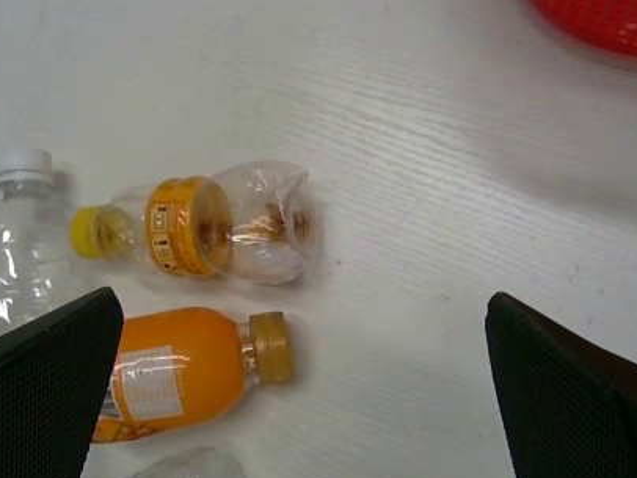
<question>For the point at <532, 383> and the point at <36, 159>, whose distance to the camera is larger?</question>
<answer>The point at <36, 159> sits farther back.</answer>
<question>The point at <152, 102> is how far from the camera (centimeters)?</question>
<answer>Roughly 41 centimetres from the viewpoint.</answer>
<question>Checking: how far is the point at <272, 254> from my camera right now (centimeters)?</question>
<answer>Close to 33 centimetres.</answer>
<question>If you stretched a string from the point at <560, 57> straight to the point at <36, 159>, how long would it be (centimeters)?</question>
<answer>Looks like 34 centimetres.</answer>
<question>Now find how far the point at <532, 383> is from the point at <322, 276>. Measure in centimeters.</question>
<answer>That's roughly 25 centimetres.</answer>
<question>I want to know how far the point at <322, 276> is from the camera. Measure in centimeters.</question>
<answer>Roughly 37 centimetres.</answer>
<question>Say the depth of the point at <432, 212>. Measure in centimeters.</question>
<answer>Roughly 36 centimetres.</answer>
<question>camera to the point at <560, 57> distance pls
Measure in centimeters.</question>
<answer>Estimated at 35 centimetres.</answer>
